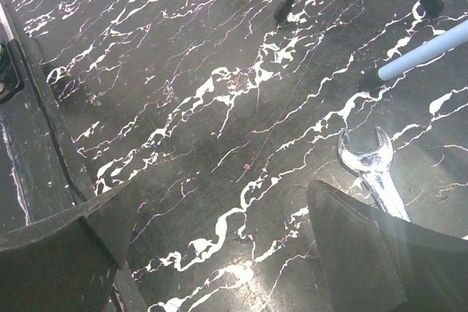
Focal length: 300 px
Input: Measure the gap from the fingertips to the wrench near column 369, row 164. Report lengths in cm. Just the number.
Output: 18.0
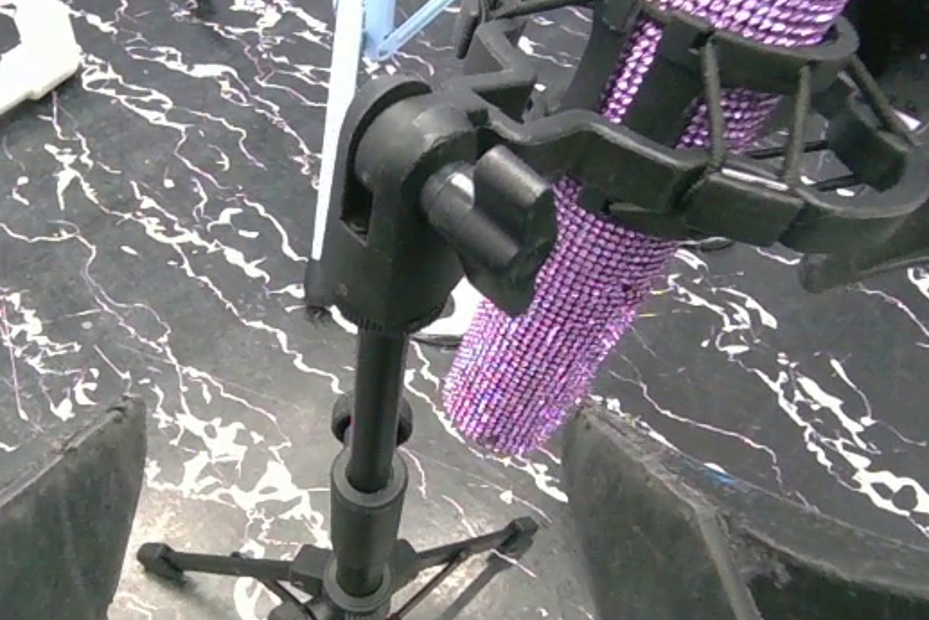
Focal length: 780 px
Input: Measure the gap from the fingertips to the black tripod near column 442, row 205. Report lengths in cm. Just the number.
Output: 5.9
